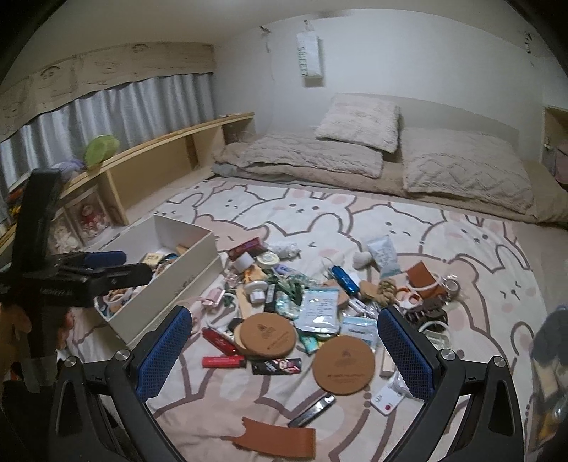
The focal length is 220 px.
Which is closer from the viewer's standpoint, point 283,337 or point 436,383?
point 436,383

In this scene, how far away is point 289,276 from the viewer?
474 mm

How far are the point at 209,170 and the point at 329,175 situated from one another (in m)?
0.718

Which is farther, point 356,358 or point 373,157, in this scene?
point 373,157

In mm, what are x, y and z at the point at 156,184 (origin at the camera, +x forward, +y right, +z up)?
(1051, -734, 340)

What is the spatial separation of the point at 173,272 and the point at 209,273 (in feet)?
0.365

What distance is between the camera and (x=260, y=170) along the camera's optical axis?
3.239ft

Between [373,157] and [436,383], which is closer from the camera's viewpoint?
[436,383]

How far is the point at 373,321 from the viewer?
0.330 m

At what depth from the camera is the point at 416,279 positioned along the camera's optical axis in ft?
1.353

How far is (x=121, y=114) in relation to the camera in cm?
76.4

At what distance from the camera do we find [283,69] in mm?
1034

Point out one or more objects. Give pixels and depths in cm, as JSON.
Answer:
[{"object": "cork coaster", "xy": [343, 364], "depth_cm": 29.3}]

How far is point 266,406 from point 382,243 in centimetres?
42.0

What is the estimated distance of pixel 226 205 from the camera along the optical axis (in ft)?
2.766

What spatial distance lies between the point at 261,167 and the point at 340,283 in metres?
0.743

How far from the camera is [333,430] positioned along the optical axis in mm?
218

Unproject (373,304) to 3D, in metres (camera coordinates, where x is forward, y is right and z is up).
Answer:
(0.383, 0.167, -0.113)
